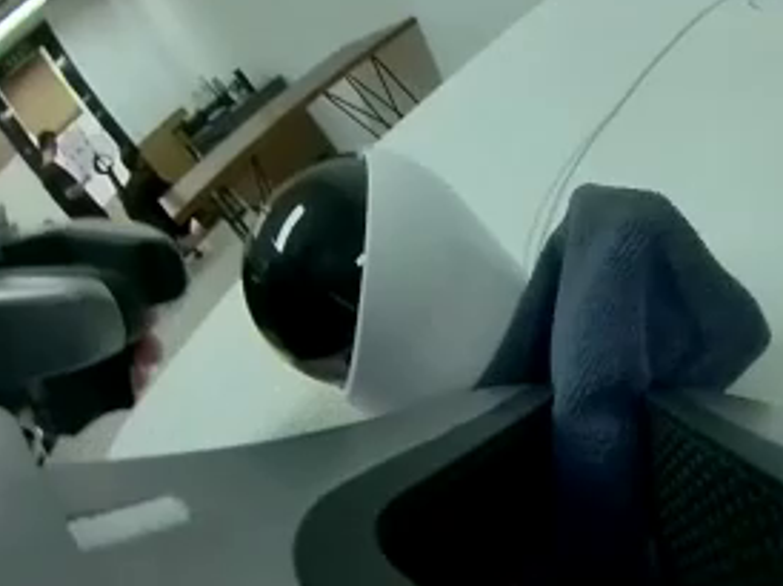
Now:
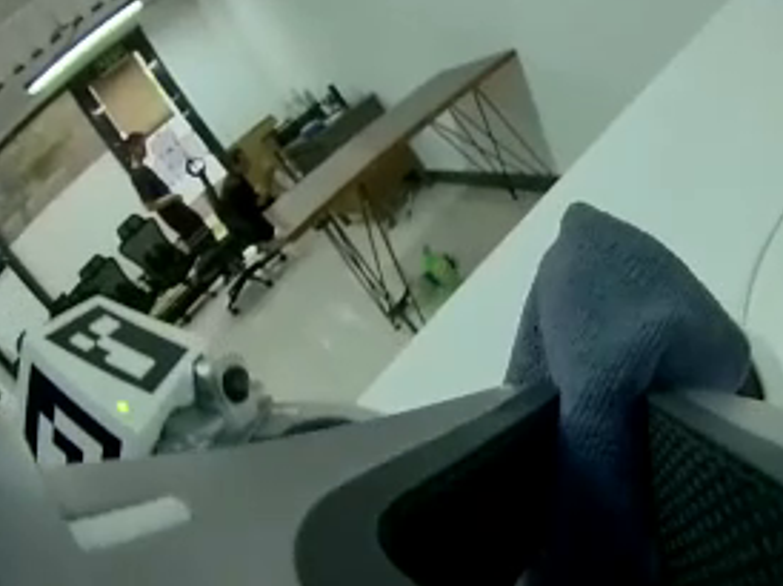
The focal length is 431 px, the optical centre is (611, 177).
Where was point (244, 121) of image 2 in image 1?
[154, 115]
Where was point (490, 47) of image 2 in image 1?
[391, 17]
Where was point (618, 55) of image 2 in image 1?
[518, 17]
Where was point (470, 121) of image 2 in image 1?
[372, 93]
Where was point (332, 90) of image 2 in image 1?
[239, 75]
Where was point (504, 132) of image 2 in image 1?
[412, 109]
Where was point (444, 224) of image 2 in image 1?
hidden
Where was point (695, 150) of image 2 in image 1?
[542, 67]
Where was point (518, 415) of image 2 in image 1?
on the gripper
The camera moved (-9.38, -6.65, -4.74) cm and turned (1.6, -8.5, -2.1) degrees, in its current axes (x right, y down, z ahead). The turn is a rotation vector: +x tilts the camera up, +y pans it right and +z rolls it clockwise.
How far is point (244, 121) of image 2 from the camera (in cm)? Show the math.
Same point in image 1: (154, 115)
Lens distortion: too large to triangulate
Estimated depth ~ 336.8 cm
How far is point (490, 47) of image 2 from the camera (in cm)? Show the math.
Same point in image 1: (391, 17)
Lens distortion: too large to triangulate
Estimated depth ~ 156.5 cm
